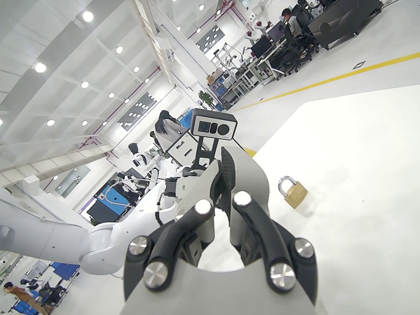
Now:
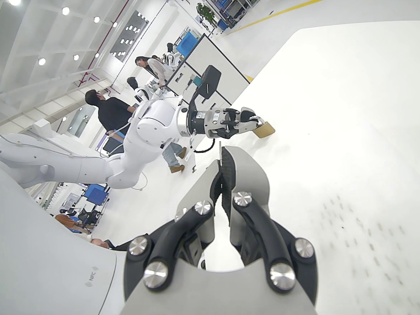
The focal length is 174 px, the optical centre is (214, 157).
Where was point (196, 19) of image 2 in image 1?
[197, 102]
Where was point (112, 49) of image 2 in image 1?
[120, 120]
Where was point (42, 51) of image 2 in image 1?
[53, 114]
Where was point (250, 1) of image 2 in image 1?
[243, 91]
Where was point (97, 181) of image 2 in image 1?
[68, 259]
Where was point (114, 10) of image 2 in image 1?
[128, 90]
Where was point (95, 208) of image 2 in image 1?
[61, 283]
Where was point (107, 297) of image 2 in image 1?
out of view
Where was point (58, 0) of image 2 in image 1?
[80, 75]
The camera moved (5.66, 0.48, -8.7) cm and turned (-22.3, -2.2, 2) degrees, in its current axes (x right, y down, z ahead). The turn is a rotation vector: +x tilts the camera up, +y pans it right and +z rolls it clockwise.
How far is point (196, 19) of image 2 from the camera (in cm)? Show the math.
Match in image 1: (197, 102)
Lens distortion: small
With the camera's turn undone = (197, 102) rotated by (22.3, 2.2, -2) degrees = (197, 13)
Disparity in y = 13 - 19 = -6 px, too small to triangulate
Depth: about 496.6 cm
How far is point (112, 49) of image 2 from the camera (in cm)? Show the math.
Match in image 1: (120, 120)
Lens distortion: too large to triangulate
Depth: about 517.4 cm
